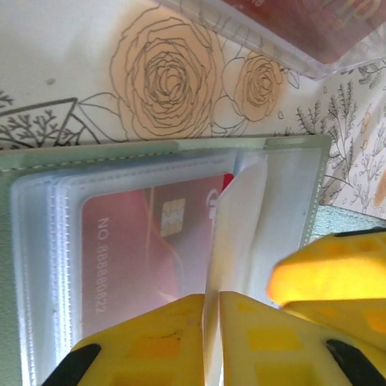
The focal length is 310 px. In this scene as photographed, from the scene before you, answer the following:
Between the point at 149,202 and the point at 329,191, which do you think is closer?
the point at 149,202

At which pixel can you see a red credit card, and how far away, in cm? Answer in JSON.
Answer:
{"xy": [137, 249], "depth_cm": 8.4}

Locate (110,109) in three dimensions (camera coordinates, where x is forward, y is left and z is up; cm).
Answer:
(8.1, 2.1, 2.1)

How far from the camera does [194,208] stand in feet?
0.313

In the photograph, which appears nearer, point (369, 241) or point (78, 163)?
point (78, 163)

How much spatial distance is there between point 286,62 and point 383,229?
8.2 cm

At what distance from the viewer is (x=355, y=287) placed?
4.57 inches

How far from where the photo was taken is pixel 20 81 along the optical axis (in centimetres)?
6.6

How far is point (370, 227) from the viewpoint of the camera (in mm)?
173

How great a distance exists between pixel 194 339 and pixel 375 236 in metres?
0.097

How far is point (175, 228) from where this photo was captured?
0.302 feet

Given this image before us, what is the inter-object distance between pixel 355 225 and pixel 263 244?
70 millimetres

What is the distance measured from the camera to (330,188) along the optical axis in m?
0.194

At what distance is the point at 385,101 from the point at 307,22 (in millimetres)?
151

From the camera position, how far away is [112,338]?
67 mm

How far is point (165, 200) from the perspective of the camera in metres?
0.086

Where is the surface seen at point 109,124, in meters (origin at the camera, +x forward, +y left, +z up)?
(0.082, 0.021, 0.018)

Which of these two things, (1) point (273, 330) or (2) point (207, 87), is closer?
(1) point (273, 330)
